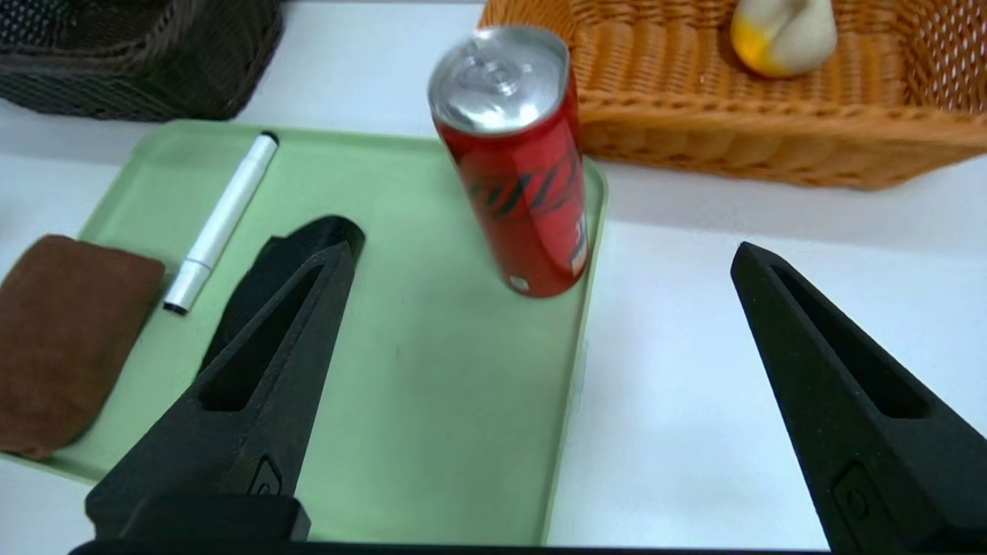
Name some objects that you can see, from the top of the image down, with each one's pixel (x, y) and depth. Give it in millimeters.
1. white yellow toy vegetable: [773, 38], 310 mm
2. dark brown wicker basket: [143, 60], 320 mm
3. orange wicker basket: [901, 95], 316 mm
4. red soda can: [503, 101], 178 mm
5. white marker: [200, 260], 344 mm
6. brown cloth: [72, 313], 298 mm
7. green tray: [441, 418], 284 mm

